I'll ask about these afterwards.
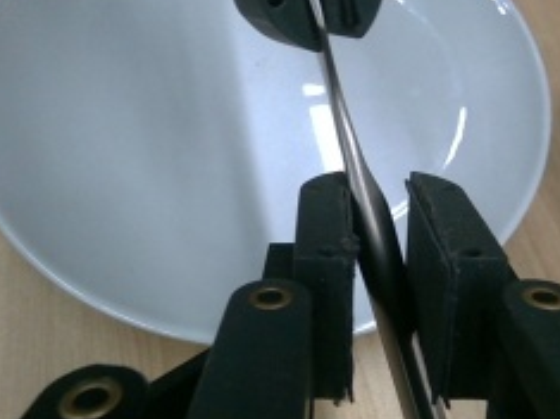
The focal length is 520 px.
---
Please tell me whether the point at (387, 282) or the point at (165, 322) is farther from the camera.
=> The point at (165, 322)
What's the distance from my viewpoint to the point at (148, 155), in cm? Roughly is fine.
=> Approx. 19 cm
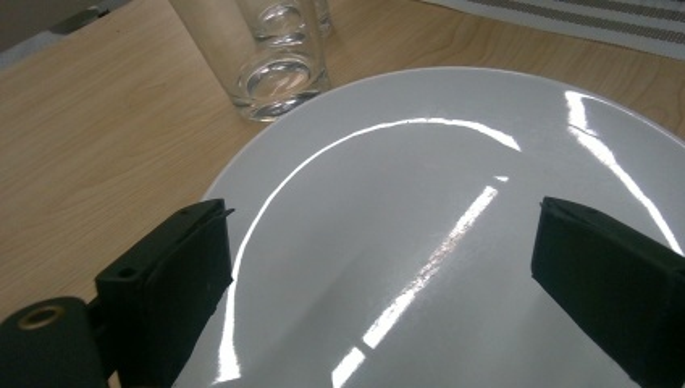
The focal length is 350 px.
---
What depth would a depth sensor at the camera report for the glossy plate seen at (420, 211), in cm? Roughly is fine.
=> Approx. 16 cm
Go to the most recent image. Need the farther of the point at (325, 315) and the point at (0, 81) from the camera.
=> The point at (0, 81)
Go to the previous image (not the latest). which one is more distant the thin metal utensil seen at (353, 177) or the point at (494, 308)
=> The thin metal utensil seen at (353, 177)
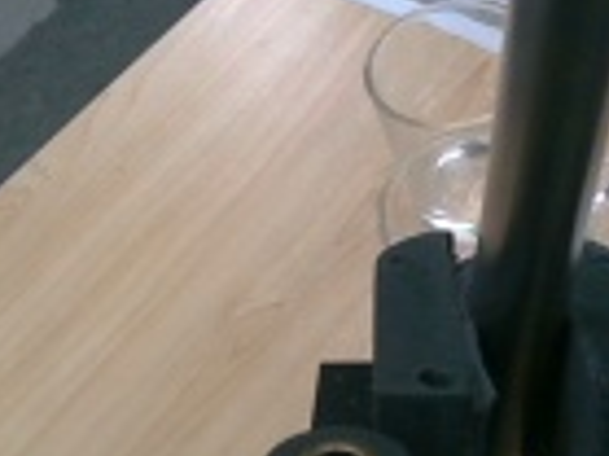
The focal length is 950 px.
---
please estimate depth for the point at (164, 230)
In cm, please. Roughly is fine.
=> Approx. 48 cm
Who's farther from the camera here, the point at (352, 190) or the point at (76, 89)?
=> The point at (76, 89)
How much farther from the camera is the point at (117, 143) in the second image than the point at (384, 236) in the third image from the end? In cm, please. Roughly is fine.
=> 14 cm
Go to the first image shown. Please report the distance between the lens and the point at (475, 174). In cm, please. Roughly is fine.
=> Approx. 17 cm
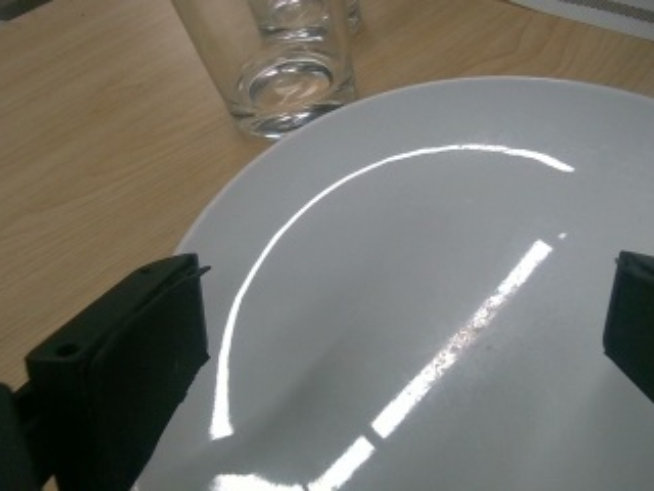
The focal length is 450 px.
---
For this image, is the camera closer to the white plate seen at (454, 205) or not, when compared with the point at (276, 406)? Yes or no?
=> No
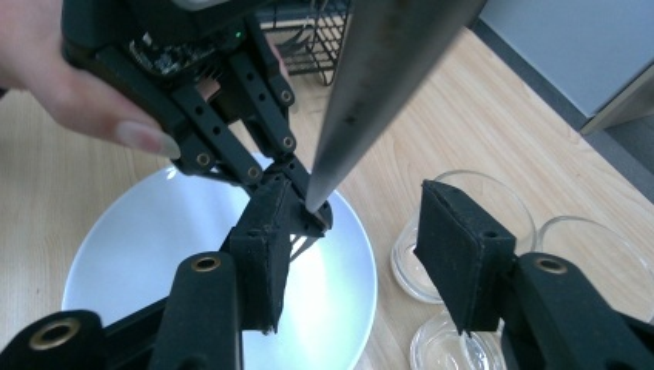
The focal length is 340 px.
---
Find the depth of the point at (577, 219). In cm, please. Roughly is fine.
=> Approx. 22 cm
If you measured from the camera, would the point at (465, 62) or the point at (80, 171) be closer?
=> The point at (80, 171)
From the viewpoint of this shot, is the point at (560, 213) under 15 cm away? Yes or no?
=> No
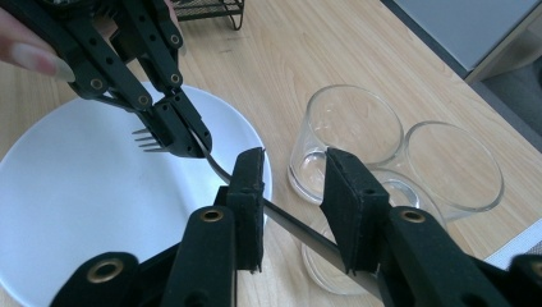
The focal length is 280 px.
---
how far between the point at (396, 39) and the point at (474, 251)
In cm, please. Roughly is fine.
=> Approx. 31 cm
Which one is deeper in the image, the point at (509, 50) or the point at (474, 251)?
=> The point at (509, 50)
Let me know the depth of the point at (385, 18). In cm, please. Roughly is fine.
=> Approx. 44 cm
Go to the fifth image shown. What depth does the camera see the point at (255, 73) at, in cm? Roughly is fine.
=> Approx. 15 cm
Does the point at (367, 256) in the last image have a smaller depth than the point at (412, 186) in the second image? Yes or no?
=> Yes
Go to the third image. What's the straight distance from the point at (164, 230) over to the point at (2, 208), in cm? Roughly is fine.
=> Approx. 10 cm
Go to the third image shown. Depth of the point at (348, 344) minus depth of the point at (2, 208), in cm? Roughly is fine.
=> Approx. -11 cm
